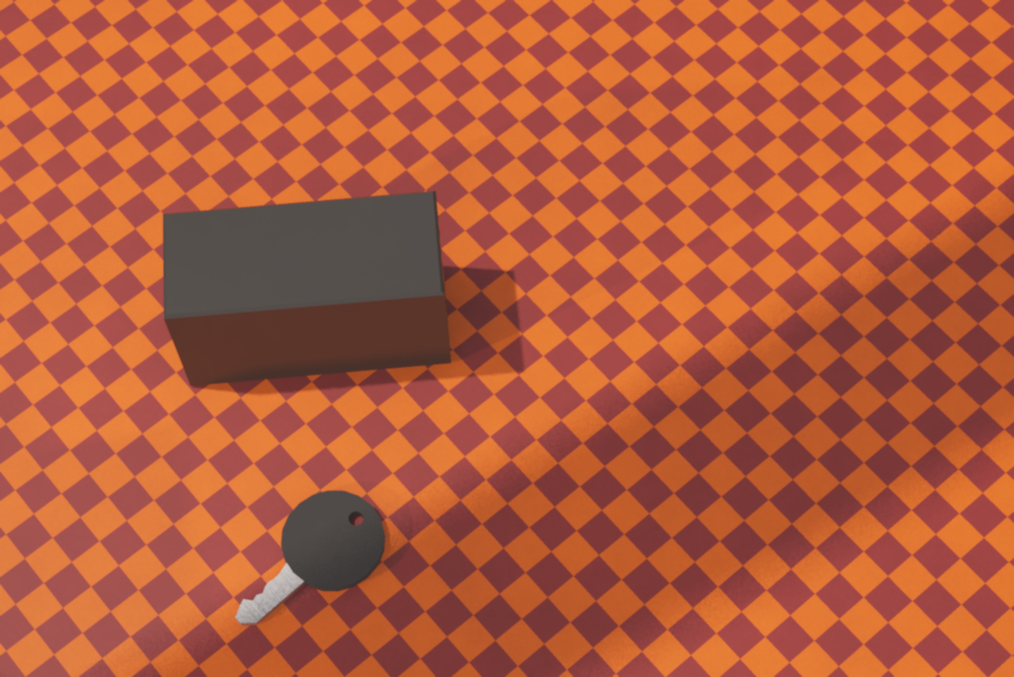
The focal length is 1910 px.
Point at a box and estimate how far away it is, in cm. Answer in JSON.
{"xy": [306, 288], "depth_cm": 48.7}
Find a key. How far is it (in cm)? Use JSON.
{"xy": [322, 551], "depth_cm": 49.8}
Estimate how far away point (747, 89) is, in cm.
56.2
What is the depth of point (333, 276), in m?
0.489
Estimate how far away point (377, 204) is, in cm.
49.8
